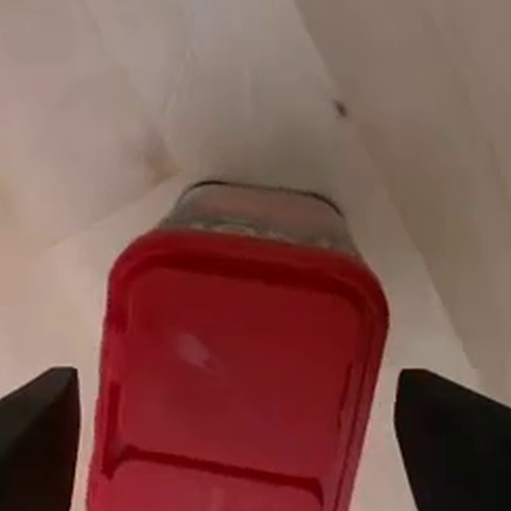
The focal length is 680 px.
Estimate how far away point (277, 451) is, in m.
0.12
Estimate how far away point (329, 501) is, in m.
0.12
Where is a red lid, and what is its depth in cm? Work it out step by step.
Location: (246, 325)
Opposite edges: (100, 385), (362, 431)
Apparent span = sqrt((362 - 100)**2 + (431 - 385)**2) = 266 px
Physical span ~ 4.5 cm
Depth = focal length * physical span / apparent span = 680 * 4.5 / 266 = 11.5 cm
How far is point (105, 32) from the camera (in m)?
0.18
